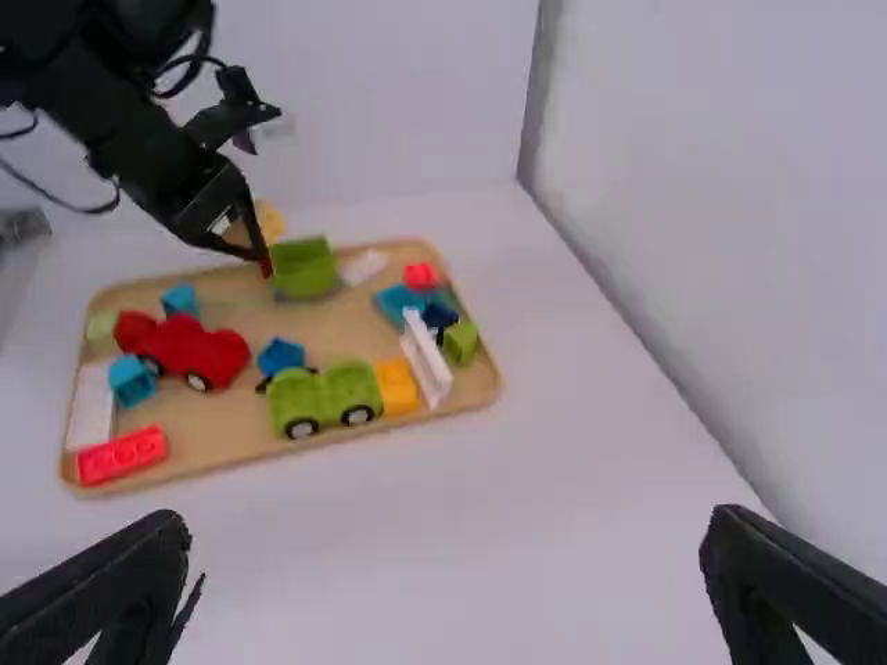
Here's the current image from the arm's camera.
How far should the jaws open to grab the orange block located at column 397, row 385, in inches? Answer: Around 1.4 inches, I'd say.
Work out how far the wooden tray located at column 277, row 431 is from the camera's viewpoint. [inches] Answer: Around 17.9 inches.
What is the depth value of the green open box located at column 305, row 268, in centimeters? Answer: Approximately 58.2 centimeters.
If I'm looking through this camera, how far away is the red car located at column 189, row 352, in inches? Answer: About 19.4 inches from the camera.
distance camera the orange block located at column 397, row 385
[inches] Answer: Looks like 19.4 inches.
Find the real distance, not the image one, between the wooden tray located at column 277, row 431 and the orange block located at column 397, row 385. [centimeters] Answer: My estimate is 11.0 centimeters.
